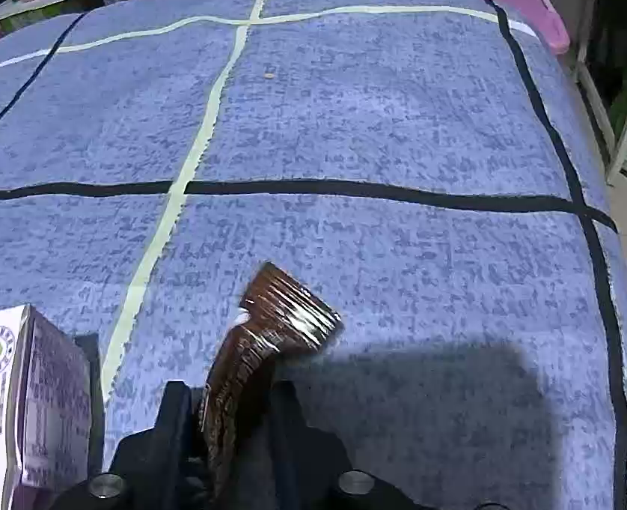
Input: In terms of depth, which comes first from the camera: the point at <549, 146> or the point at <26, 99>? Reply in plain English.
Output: Looks like the point at <549, 146>.
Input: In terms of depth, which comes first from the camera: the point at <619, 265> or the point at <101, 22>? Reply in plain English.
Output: Looks like the point at <619, 265>.
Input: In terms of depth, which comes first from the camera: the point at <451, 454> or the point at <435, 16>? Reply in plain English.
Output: Looks like the point at <451, 454>.
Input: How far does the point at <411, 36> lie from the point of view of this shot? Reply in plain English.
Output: Somewhere near 23.3 centimeters.
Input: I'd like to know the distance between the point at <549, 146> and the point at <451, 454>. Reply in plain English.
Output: It comes to 13.6 centimeters.
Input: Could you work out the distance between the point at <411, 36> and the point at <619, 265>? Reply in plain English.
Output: Straight line: 16.1 centimeters.
